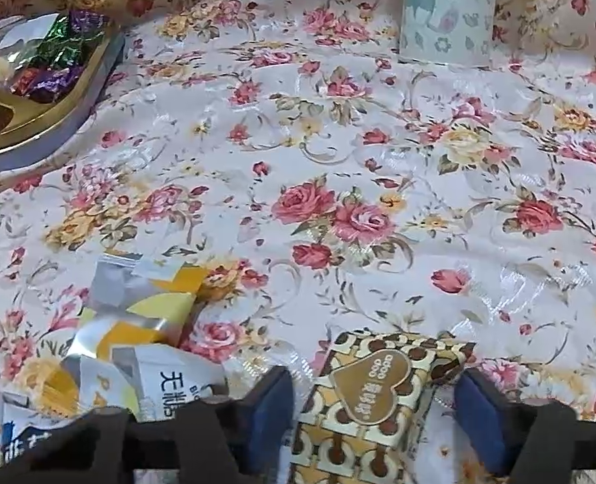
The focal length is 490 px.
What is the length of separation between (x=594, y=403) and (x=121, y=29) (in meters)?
0.42

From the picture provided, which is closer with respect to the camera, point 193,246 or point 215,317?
point 215,317

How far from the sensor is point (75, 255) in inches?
8.85

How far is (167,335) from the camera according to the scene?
0.17m

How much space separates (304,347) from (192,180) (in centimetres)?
11.5

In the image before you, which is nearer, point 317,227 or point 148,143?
point 317,227

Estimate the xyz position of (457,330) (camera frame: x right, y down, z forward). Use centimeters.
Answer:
(5.8, 3.2, 17.4)

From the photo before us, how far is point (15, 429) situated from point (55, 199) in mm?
148

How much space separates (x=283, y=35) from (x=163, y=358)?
0.30 metres

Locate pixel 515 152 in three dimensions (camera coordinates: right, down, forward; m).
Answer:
(0.112, -0.048, 0.238)

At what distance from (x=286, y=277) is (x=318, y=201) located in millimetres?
46

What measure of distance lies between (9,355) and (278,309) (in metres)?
0.12

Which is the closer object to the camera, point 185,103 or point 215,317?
point 215,317

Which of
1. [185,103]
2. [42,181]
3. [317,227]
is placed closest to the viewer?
[317,227]

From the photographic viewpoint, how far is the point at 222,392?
0.515 feet

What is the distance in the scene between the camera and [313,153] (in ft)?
0.83

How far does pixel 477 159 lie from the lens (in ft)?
0.78

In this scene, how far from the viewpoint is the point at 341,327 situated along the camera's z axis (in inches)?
7.15

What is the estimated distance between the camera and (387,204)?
224 mm

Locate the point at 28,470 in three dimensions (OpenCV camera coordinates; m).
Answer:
(-0.045, 0.035, 0.066)

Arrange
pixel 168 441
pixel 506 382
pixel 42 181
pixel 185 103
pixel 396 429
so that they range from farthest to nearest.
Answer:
pixel 185 103
pixel 42 181
pixel 506 382
pixel 396 429
pixel 168 441

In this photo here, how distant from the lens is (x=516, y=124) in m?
0.26

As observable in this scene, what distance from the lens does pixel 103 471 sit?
0.07 meters
